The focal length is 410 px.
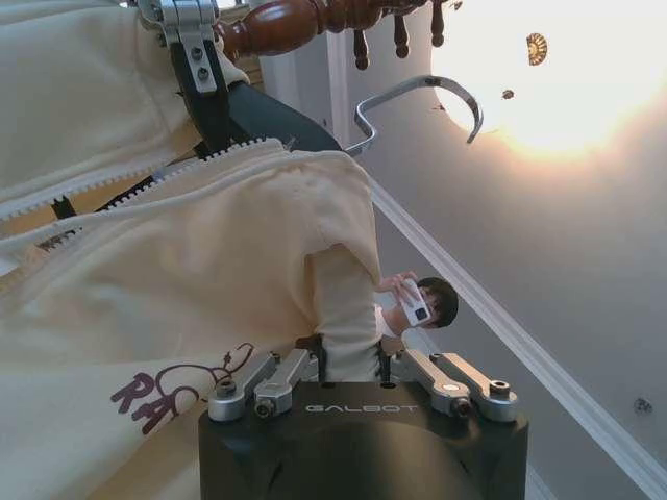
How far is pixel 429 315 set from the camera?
1521mm

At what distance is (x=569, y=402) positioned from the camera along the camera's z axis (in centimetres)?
206.3

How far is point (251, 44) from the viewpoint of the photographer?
699 millimetres

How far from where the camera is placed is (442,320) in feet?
5.124
